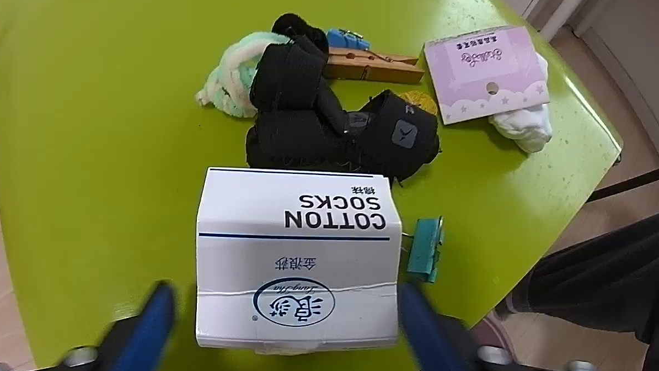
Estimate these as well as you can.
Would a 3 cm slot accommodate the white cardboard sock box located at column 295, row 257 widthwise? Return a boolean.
False

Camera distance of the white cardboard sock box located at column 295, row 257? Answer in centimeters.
10.1 cm

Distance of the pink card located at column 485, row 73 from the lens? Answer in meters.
0.148 m

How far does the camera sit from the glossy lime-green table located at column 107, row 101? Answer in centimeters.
16.5 cm

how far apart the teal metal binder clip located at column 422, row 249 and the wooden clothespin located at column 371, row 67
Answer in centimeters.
9.7 cm

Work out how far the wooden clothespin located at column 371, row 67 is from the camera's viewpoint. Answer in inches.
6.6 in

